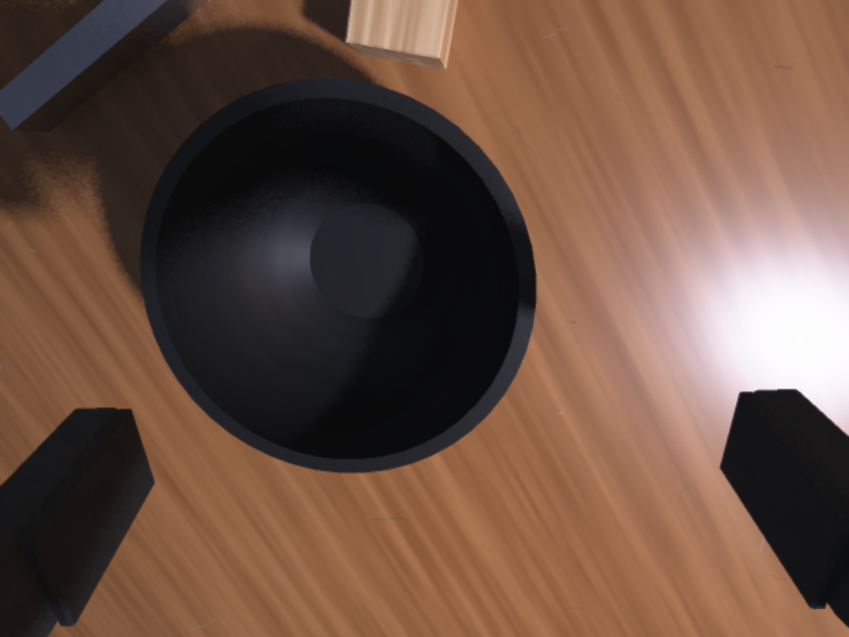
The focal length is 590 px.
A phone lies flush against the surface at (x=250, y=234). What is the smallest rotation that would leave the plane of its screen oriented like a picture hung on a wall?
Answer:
~41°
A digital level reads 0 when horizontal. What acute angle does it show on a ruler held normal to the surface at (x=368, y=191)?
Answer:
~52°
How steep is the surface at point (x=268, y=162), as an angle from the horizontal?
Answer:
~56°
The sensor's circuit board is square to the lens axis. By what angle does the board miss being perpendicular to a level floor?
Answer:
~73°
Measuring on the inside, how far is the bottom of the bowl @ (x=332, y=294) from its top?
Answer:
~4.2 cm
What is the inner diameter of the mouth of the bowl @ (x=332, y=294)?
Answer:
~9.1 cm
